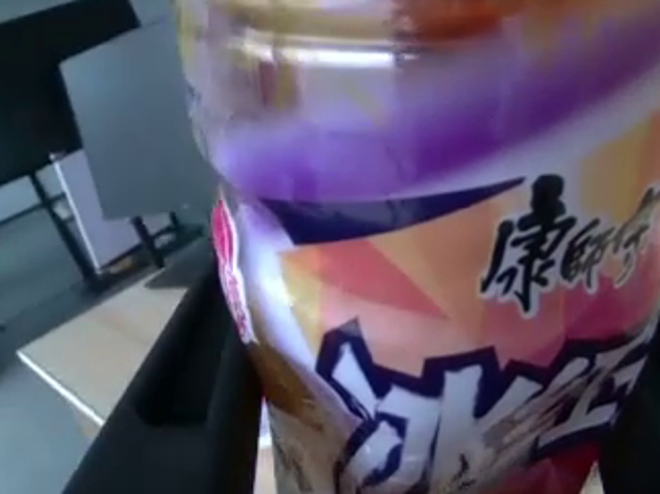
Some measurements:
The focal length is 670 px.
Could you figure out which of point x=520, y=109 and point x=148, y=319 is farther away? Point x=148, y=319.
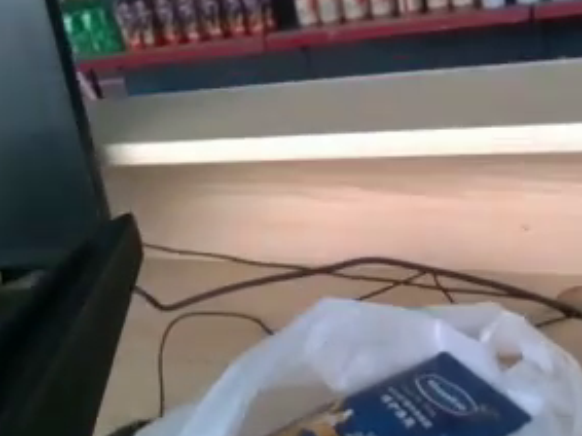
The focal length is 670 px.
Could you figure out which of point x=116, y=173 and point x=578, y=381 is farther away? Point x=116, y=173.
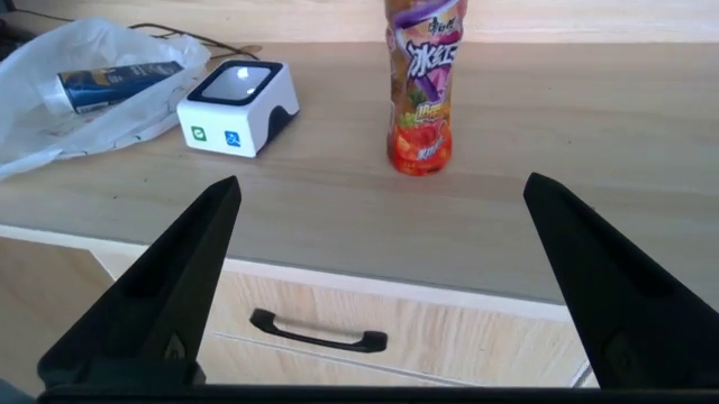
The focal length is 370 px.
Could you figure out which of point x=88, y=84 and the bottle at pixel x=427, y=90 is farther away? Point x=88, y=84.
